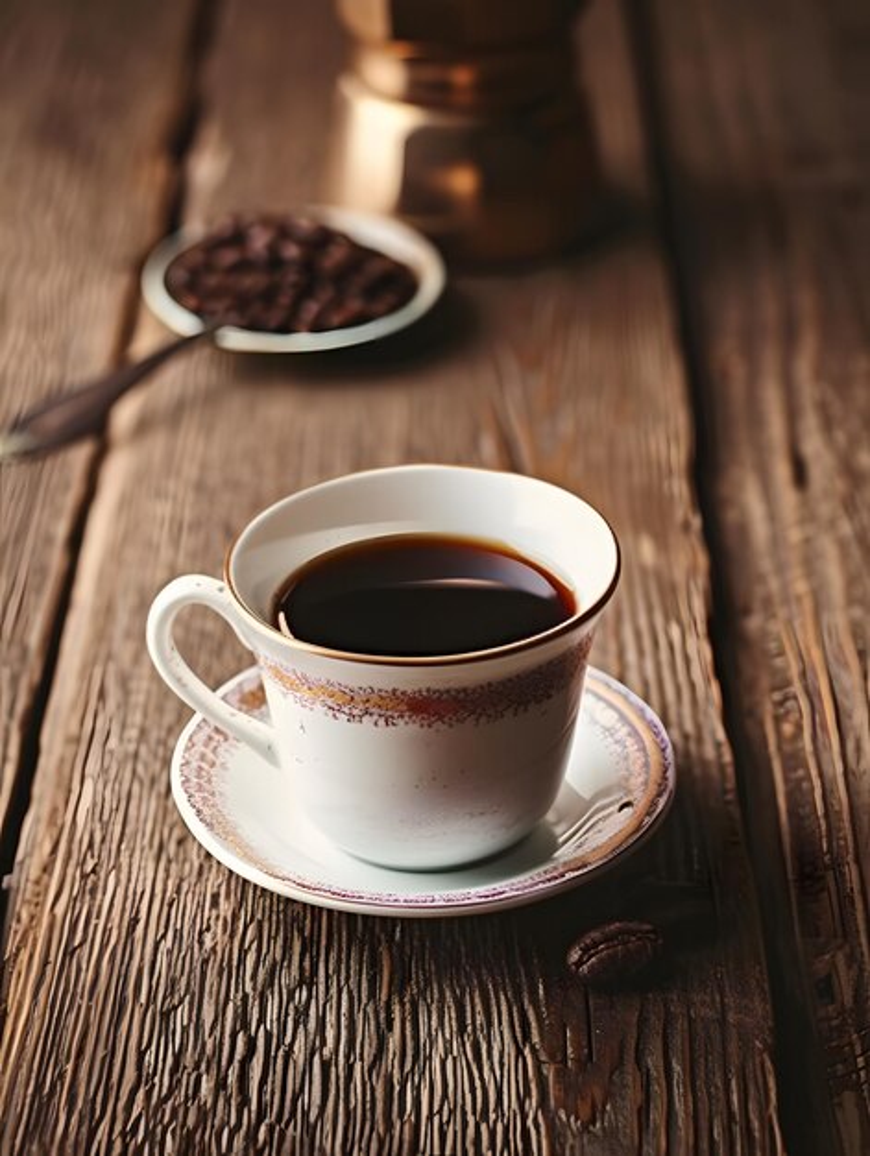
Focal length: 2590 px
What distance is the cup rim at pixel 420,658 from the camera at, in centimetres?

50.3 cm

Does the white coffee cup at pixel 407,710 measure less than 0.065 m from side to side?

no

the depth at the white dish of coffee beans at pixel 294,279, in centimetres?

78.7 cm

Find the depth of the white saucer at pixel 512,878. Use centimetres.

52.7 cm

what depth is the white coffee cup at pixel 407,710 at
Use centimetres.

50.8 cm

